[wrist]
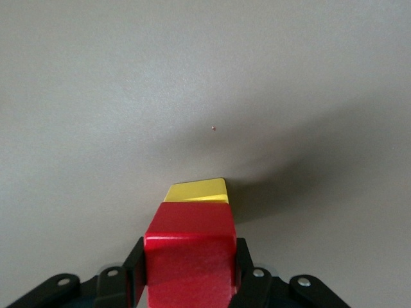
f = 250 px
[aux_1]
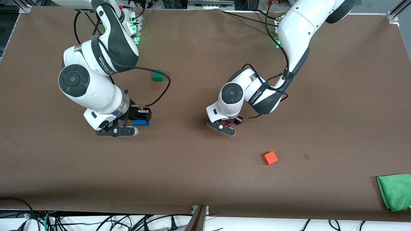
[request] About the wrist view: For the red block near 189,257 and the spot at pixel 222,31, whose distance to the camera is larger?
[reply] The spot at pixel 222,31
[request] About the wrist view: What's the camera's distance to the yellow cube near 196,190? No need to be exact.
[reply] 20 centimeters
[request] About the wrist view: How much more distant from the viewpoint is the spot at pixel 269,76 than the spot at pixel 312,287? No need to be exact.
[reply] 11 centimeters
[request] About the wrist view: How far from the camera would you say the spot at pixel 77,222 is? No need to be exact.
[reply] 23 centimeters
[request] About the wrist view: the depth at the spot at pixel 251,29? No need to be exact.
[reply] 20 centimeters
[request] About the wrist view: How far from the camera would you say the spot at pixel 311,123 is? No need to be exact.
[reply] 22 centimeters
